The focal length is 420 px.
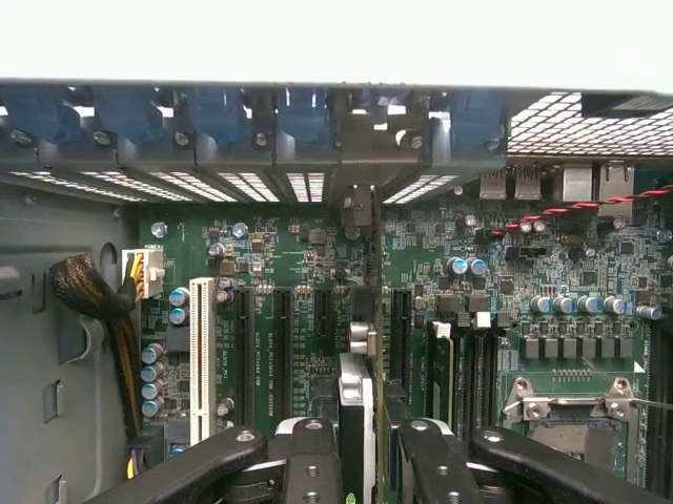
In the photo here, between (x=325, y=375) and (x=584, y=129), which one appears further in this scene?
(x=325, y=375)

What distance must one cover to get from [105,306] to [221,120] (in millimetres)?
95

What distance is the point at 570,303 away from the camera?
0.715 feet

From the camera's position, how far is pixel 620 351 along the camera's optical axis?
22.1 centimetres

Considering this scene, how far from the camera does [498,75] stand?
68 millimetres

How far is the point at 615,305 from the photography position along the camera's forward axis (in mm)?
217

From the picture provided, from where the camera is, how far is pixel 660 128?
0.468ft

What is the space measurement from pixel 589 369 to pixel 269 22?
0.239 m

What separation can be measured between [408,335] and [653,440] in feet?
0.495

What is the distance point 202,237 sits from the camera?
0.705 feet

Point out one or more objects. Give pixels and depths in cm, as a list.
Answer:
- thin green-and-dark gpu card (354, 405): 13.0 cm

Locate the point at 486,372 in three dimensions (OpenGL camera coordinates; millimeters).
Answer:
(80, -61, -219)

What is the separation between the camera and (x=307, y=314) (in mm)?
218

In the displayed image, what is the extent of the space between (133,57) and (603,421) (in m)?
0.268

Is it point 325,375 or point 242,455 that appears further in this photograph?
point 325,375

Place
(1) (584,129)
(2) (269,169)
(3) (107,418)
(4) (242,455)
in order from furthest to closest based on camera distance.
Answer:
(3) (107,418)
(1) (584,129)
(2) (269,169)
(4) (242,455)

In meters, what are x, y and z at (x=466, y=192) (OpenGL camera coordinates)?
(0.067, 0.033, -0.212)

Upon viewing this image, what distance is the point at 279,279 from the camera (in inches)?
8.54
